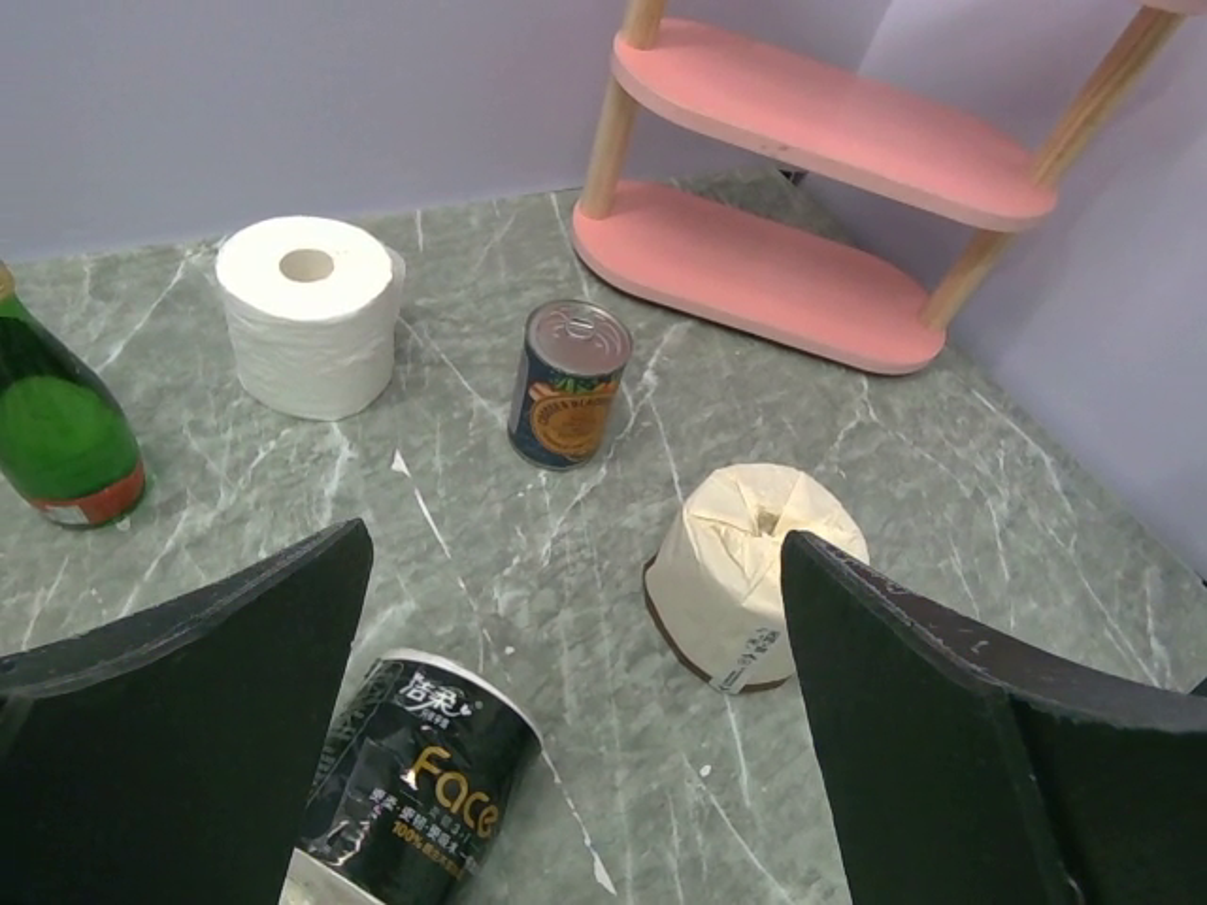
Could you tell me the width of the can located at (576, 353)? Measure in millimeters. Roughly is fine.
Looks like 69 millimetres.

Need the closer of the green bottle and the can located at (576, 353) to the camera.
Going with the green bottle.

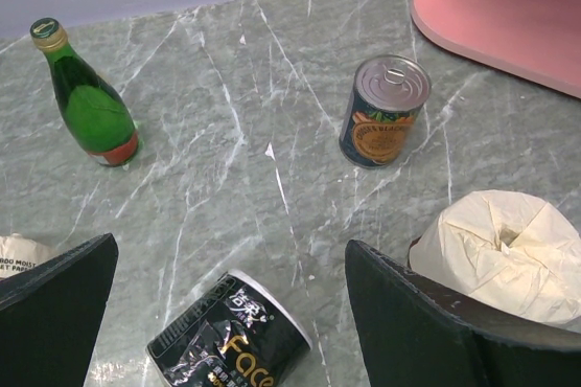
Could you tell me the width of the tin can located at (391, 86)? Measure in millimeters. Roughly is fine.
Looks like 66 millimetres.

